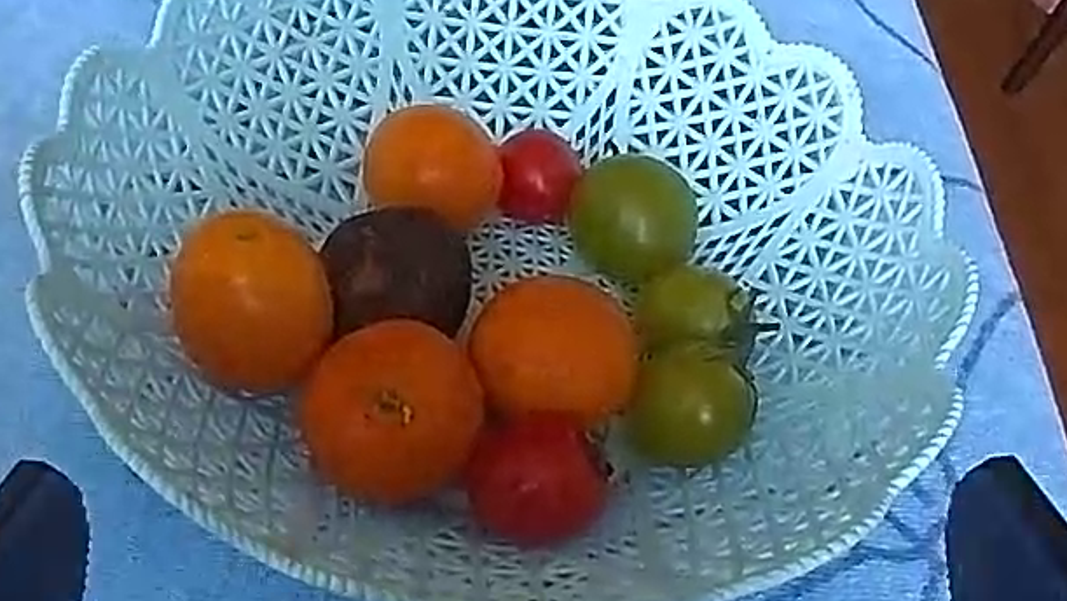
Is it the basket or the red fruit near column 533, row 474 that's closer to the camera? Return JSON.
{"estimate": "red fruit"}
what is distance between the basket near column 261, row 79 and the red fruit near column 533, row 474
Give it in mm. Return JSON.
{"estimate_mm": 140}
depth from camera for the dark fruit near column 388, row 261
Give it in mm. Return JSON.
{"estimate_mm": 246}
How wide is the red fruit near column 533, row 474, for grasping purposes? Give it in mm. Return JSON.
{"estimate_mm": 28}
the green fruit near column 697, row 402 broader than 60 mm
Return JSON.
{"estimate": false}
